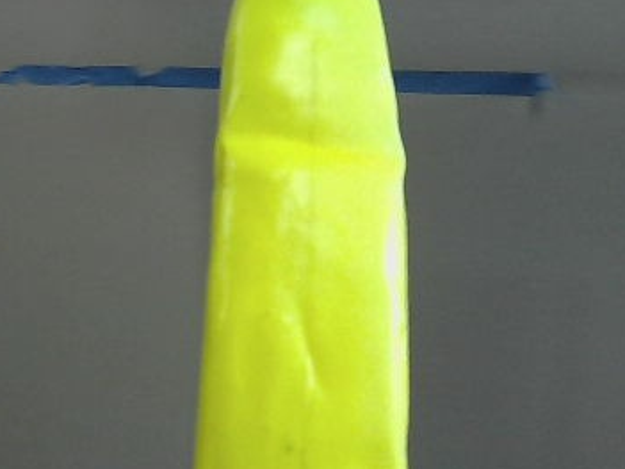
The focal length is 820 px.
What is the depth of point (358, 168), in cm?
12.6
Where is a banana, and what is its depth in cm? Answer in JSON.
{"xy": [305, 373], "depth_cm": 11.5}
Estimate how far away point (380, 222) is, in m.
0.124
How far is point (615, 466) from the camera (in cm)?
32.4
